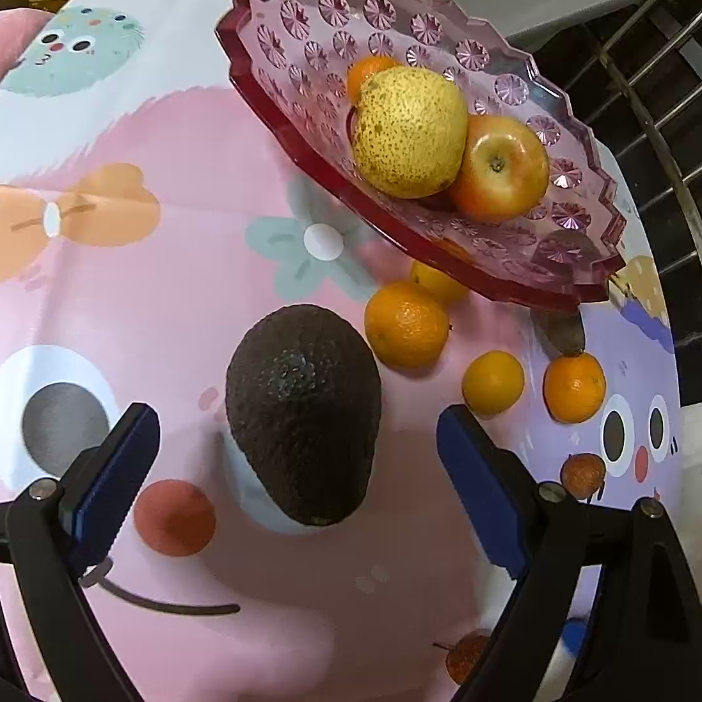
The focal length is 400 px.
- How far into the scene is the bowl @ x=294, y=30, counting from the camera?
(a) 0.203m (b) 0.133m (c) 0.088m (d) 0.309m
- a
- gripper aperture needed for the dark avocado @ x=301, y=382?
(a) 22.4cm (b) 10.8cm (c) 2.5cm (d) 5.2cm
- d
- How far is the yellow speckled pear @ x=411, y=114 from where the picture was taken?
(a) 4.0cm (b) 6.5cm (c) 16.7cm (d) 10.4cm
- c
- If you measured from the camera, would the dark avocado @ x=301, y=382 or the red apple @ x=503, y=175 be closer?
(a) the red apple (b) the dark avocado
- b
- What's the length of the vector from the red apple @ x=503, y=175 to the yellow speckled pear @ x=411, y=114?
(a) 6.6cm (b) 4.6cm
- a
